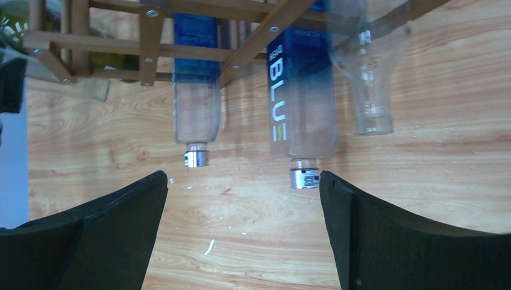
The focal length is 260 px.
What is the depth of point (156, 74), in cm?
37.8
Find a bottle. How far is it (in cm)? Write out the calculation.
Location: (300, 74)
Edges: (269, 109), (334, 106)
Size in pixels = sqrt((334 - 269)**2 + (109 - 106)**2) = 65 px
Physical size ~ 7.5 cm
Distance = focal length * physical size / size in pixels = 260 * 7.5 / 65 = 30.0 cm
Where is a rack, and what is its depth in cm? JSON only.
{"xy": [282, 15], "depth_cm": 21.4}
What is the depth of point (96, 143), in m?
0.564
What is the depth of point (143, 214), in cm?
11.6
